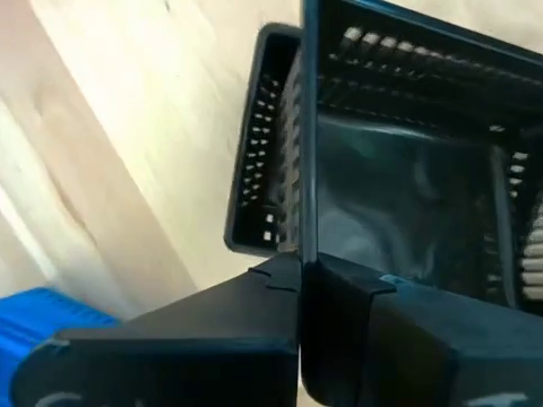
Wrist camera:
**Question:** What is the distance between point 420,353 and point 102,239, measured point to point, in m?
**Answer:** 0.251 metres or so.

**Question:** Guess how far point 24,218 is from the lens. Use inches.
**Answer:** Roughly 9.9 inches from the viewpoint.

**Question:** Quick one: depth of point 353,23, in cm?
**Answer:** Approximately 14.6 centimetres.

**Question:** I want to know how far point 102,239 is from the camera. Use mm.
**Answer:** Depth: 254 millimetres.

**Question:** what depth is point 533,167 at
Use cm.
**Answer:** Depth: 21.0 centimetres.

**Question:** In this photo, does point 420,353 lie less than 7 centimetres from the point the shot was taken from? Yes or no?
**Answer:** yes

